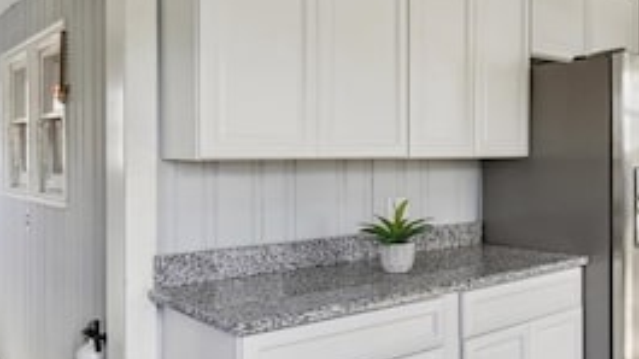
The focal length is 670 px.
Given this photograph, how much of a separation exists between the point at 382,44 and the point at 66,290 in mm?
1847

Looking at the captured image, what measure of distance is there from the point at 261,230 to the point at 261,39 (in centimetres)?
78

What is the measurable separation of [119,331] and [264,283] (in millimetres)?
483

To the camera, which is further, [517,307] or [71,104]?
[71,104]

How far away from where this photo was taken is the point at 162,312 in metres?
2.53

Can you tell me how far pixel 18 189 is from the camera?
172 inches

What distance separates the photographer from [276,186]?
2.83 m

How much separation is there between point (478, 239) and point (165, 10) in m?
1.82

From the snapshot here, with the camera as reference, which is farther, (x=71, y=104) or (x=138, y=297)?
(x=71, y=104)

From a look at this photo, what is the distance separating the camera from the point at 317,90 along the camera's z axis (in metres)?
2.51

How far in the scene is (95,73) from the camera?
304cm

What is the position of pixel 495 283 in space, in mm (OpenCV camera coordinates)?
(688, 404, 2553)

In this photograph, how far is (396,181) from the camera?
10.3ft

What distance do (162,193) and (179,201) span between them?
7 cm

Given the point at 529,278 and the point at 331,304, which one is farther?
the point at 529,278

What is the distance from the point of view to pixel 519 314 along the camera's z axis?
2647mm

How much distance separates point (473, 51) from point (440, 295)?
115 cm

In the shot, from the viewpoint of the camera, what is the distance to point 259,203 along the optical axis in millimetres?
2789

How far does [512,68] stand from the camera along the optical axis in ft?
10.1

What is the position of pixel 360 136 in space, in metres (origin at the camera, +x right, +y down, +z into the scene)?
(0.17, -0.17, 2.63)

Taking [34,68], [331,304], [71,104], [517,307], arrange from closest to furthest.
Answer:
[331,304] → [517,307] → [71,104] → [34,68]

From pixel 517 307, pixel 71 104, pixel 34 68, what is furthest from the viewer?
pixel 34 68

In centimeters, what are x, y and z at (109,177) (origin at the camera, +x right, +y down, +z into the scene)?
(-69, -1, 261)
